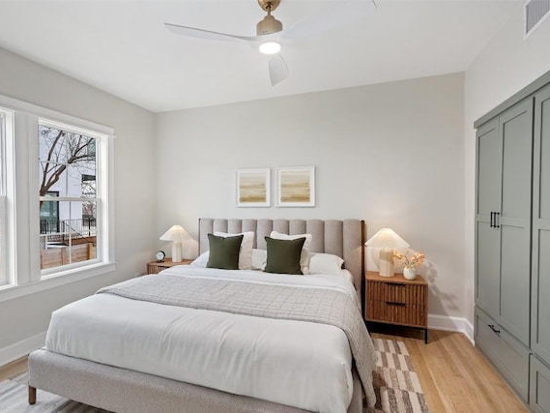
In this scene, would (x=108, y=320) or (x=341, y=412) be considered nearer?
(x=341, y=412)

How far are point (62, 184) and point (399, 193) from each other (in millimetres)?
3815

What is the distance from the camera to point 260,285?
2448 mm

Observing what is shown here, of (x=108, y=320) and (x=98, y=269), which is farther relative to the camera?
(x=98, y=269)

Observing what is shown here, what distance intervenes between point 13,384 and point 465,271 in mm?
4254

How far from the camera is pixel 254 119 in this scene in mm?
3842

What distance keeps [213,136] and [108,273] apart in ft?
7.41

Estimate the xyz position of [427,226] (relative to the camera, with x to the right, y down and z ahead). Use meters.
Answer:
(1.71, 0.23, 3.26)

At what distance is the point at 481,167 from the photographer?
269 centimetres

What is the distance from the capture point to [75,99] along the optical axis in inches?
121

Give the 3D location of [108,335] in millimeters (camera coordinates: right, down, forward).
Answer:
(-1035, 799, 1739)

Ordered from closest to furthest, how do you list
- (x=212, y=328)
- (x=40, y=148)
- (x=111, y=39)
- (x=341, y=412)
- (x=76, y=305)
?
(x=341, y=412)
(x=212, y=328)
(x=76, y=305)
(x=111, y=39)
(x=40, y=148)

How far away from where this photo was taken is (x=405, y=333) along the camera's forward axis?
3.11 meters

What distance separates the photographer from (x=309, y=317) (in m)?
1.76

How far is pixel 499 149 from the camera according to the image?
7.77ft

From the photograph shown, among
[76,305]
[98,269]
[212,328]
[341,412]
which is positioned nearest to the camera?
[341,412]

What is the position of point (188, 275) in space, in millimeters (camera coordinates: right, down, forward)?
(-868, 682, 2806)

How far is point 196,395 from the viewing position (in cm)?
154

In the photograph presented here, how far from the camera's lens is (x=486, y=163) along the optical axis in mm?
2594

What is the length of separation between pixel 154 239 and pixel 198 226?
2.68ft

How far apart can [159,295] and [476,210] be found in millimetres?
2966

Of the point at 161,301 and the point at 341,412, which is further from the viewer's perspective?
the point at 161,301

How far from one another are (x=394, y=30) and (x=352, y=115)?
1185 mm
